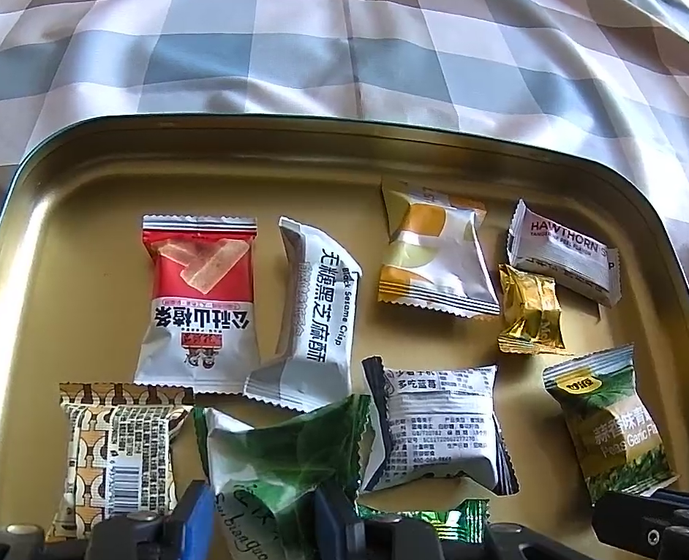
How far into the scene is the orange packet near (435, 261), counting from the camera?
23.4 cm
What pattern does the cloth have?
Checks
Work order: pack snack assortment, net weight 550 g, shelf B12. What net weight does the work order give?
The net weight given is 550 g.
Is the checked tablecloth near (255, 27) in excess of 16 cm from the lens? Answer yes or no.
yes
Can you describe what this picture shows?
Several individually wrapped snacks in colourful packets lie on a gold-coloured tray on top of a cloth, with dark gripper parts at the bottom edge.
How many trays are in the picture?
Just one
